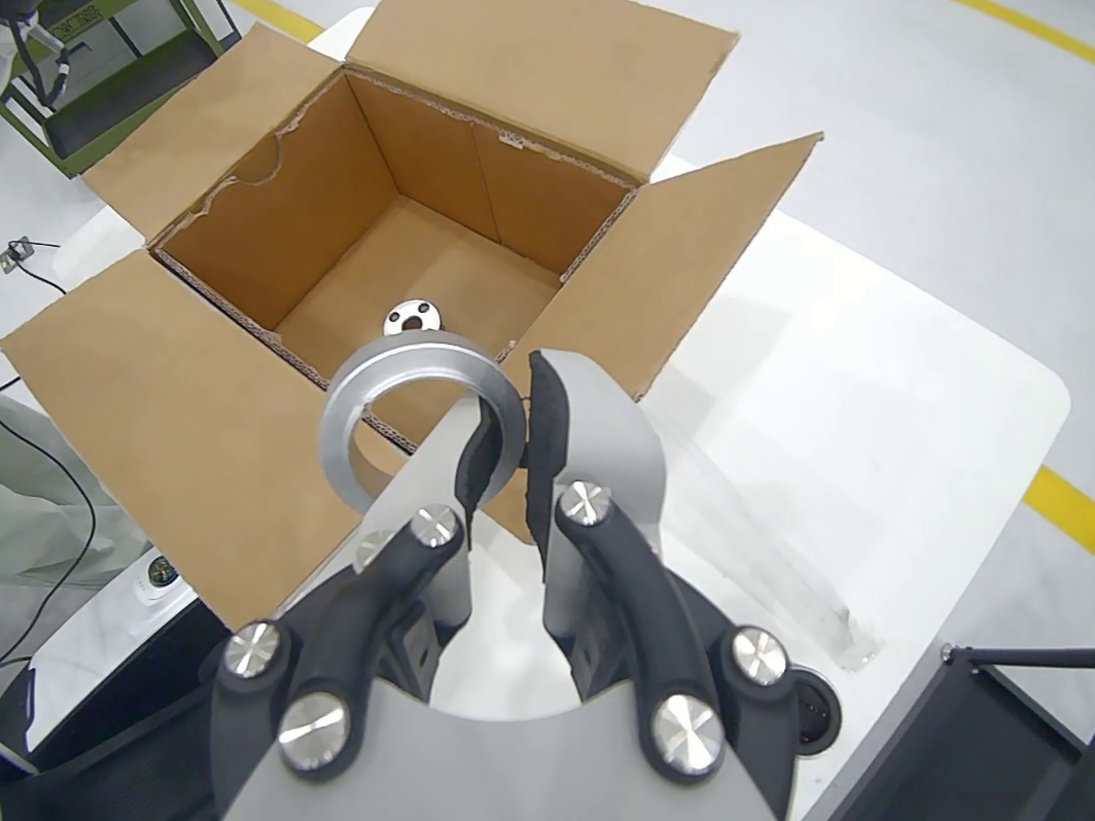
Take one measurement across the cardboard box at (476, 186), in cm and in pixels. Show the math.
True span ≈ 46.5 cm
Edges: (113, 493), (677, 17)
Span in the image = √((677 - 113)² + (493 - 17)²) = 738 px
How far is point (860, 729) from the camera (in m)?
0.323
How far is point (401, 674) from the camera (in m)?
0.074
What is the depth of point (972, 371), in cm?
39.4
